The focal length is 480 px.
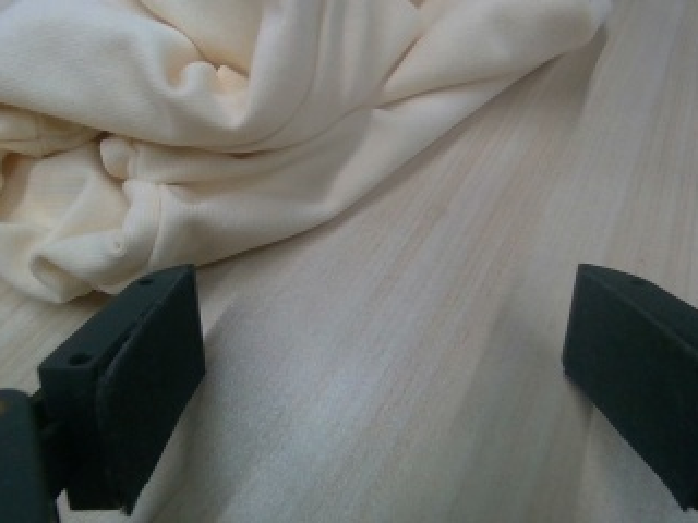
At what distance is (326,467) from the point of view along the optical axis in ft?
0.291

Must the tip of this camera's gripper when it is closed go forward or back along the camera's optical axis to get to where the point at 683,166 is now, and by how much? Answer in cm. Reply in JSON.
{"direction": "forward", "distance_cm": 2.7}

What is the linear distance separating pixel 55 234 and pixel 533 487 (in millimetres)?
110

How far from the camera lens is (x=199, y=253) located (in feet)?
0.353

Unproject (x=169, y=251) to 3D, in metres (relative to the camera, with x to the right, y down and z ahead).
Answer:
(-0.039, -0.002, 0.101)

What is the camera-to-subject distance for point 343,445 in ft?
0.299

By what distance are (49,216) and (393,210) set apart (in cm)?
8.4

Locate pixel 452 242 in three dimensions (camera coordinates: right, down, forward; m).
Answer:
(0.026, -0.005, 0.121)

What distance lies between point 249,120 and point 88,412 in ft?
0.224

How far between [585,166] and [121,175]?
0.415 feet

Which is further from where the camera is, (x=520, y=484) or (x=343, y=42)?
(x=343, y=42)

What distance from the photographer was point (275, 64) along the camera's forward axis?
0.336 ft

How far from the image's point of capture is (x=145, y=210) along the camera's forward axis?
10.3 cm

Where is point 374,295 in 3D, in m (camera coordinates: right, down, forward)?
(0.006, 0.008, 0.112)

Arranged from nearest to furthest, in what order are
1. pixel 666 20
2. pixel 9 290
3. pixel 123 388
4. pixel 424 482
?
1. pixel 123 388
2. pixel 424 482
3. pixel 9 290
4. pixel 666 20

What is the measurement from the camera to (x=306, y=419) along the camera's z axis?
94 mm

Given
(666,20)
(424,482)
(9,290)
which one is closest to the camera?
(424,482)

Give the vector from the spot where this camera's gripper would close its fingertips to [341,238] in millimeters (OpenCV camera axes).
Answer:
(-9, -13, 7)

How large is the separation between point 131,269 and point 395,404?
63 millimetres

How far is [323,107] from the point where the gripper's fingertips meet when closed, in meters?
0.047

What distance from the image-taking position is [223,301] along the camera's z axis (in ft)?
0.359

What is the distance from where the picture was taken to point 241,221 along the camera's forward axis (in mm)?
108

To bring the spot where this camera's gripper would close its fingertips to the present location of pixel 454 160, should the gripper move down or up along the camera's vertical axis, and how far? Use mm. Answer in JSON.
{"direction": "up", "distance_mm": 37}

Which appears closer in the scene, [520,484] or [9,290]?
[520,484]

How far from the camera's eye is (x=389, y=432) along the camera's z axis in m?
0.093

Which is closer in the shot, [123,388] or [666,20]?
[123,388]
